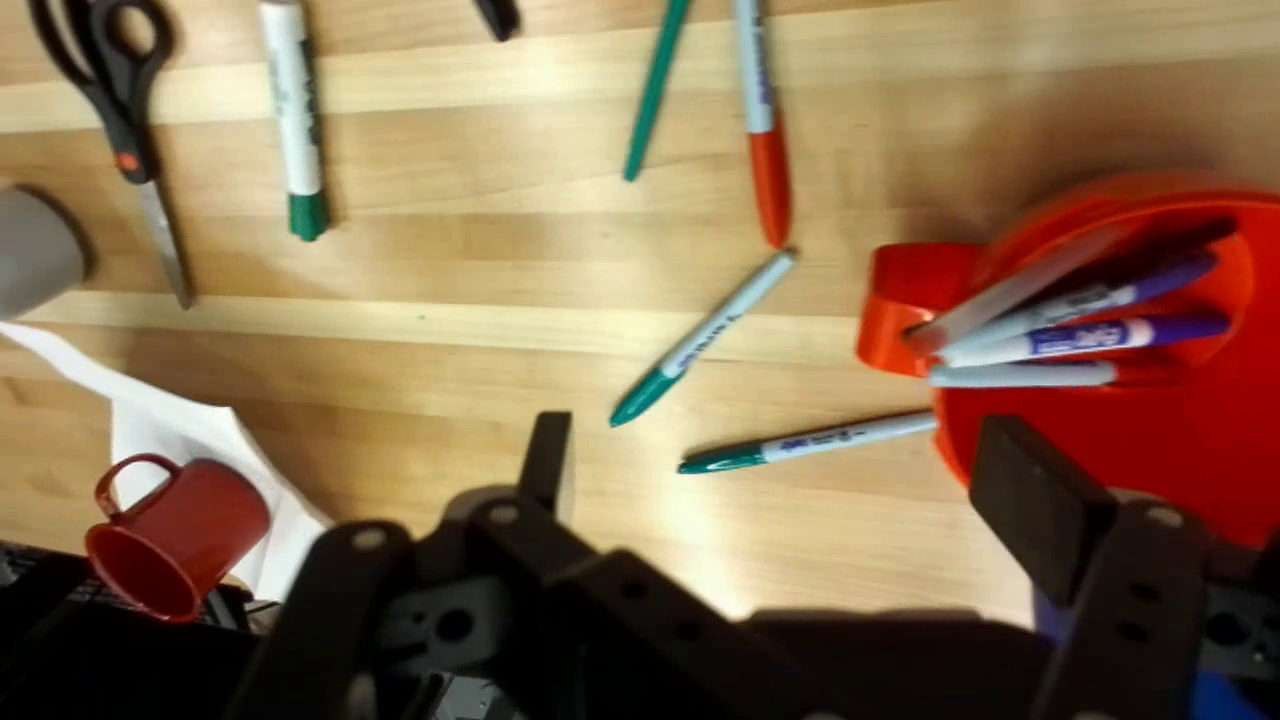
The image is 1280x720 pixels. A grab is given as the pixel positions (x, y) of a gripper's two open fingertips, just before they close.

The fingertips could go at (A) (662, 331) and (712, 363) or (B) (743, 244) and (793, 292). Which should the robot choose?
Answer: A

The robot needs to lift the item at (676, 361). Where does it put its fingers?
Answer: [[668, 322], [716, 363]]

